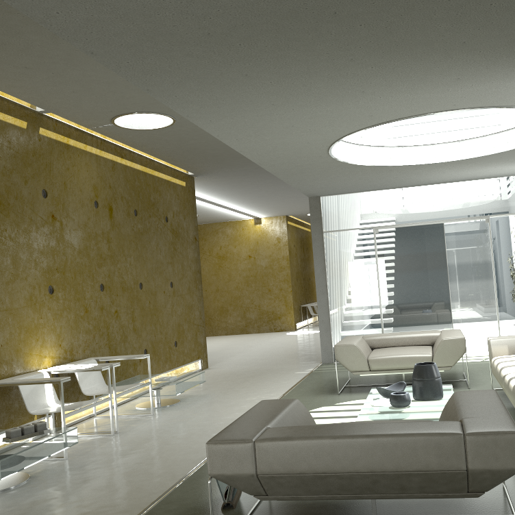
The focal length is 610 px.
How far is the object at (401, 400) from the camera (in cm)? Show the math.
Opposite edges: (389, 399), (411, 399)
Physical size: about 18.1 cm
Size in the image = 411 - 389 = 22 px
Distance from the camera = focal length * physical size / size in the image = 610 * 18.1 / 22 = 501.9 cm
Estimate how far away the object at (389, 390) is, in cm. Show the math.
Opposite edges: (378, 391), (406, 385)
Physical size: about 26.4 cm
Size in the image = sqrt((406 - 378)^2 + (391 - 385)^2) = 29 px
Distance from the camera = focal length * physical size / size in the image = 610 * 26.4 / 29 = 555.3 cm
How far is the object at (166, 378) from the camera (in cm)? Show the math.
Opposite edges: (154, 379), (176, 378)
Physical size: about 26.7 cm
Size in the image = sqrt((176 - 154)^2 + (379 - 378)^2) = 22 px
Distance from the camera = focal length * physical size / size in the image = 610 * 26.7 / 22 = 740.3 cm
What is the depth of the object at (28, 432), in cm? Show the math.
Opposite edges: (2, 438), (46, 426)
Physical size: about 35.0 cm
Size in the image = sqrt((46 - 2)^2 + (438 - 426)^2) = 46 px
Distance from the camera = focal length * physical size / size in the image = 610 * 35.0 / 46 = 464.1 cm
